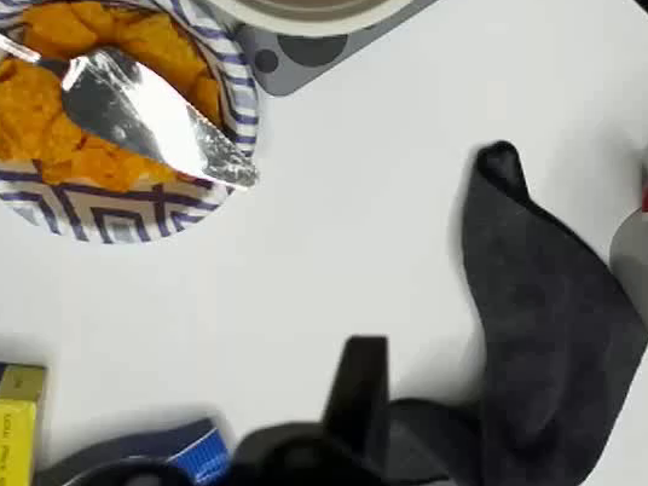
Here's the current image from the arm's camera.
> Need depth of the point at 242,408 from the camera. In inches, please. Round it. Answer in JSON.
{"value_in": 25}
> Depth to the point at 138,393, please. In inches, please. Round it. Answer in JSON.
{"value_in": 24}
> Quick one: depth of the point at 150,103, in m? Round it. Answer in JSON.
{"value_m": 0.49}
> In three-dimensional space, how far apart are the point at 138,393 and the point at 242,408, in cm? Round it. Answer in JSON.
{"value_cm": 7}
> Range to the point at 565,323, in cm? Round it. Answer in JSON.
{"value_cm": 58}
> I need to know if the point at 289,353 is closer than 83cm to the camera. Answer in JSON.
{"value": true}
